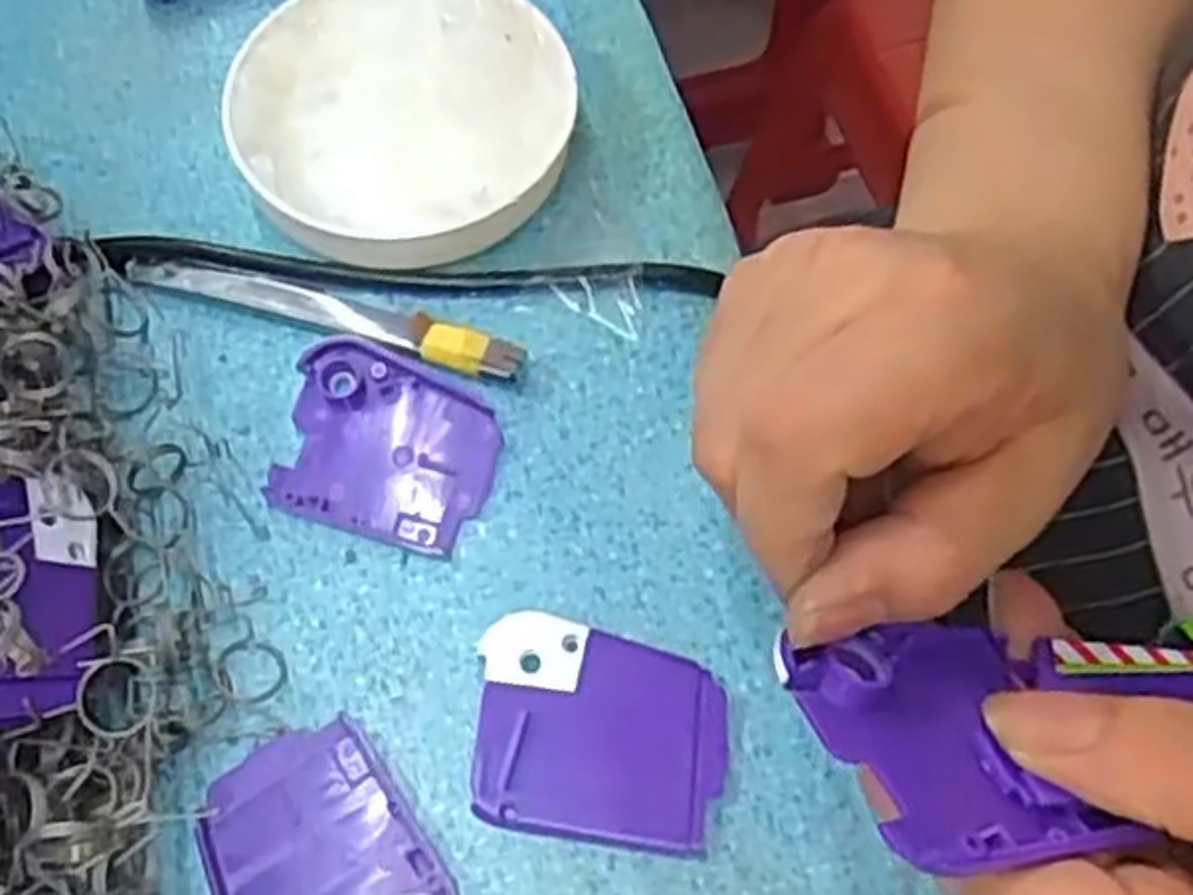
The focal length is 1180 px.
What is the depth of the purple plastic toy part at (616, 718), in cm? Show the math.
Edge pixels: (473, 742), (729, 742)
Actual size across the line of sight: about 6.4 cm
Size in the image = 729 - 473 = 256 px
Depth = focal length * actual size / size in the image = 1180 * 6.4 / 256 = 29.5 cm
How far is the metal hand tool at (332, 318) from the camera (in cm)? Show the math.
Edge pixels: (133, 263), (521, 371)
Actual size across the line of sight: about 12.0 cm
Size in the image = sqrt((521 - 133)^2 + (371 - 263)^2) = 403 px
Depth = focal length * actual size / size in the image = 1180 * 12.0 / 403 = 35.1 cm
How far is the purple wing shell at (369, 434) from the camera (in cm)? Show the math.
Edge pixels: (291, 417), (494, 481)
Actual size across the line of sight: about 6.0 cm
Size in the image = sqrt((494 - 291)^2 + (481 - 417)^2) = 213 px
Depth = focal length * actual size / size in the image = 1180 * 6.0 / 213 = 33.2 cm
